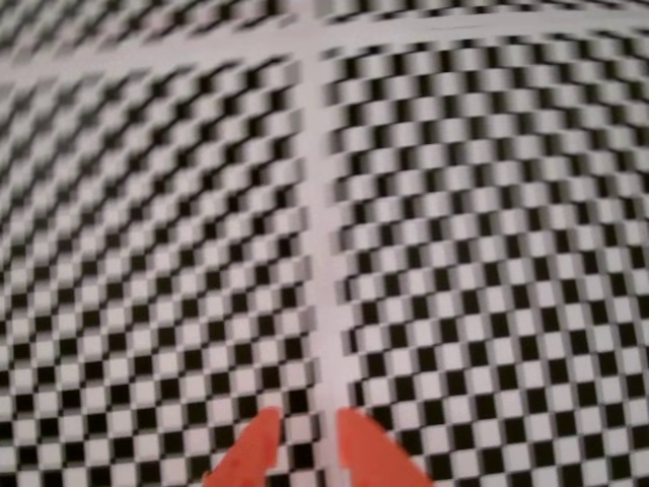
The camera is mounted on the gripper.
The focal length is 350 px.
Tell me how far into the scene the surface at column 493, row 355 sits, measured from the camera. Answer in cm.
10.0 cm

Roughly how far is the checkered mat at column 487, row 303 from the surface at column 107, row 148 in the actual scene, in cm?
11.6 cm

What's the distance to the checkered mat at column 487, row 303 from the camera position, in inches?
4.0 in

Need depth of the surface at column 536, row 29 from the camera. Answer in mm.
104 mm

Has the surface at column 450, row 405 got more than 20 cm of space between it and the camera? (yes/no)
No

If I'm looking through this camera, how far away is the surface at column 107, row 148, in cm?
10.0 cm

